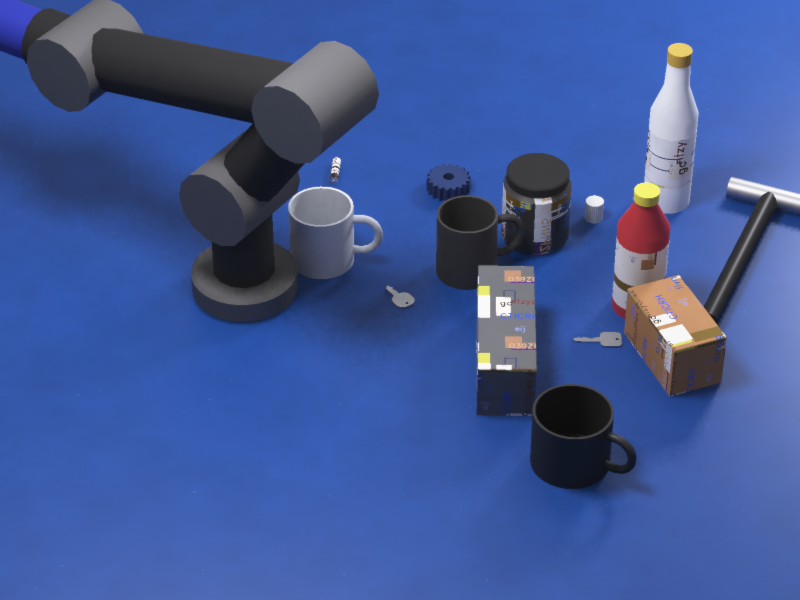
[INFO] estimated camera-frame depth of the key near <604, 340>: 2.83m
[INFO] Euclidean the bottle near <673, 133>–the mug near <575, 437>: 0.52m
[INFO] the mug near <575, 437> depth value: 2.59m
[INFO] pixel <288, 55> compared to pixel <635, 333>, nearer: Pixel <635, 333>
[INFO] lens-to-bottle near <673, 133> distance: 2.94m
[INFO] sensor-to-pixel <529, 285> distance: 2.80m
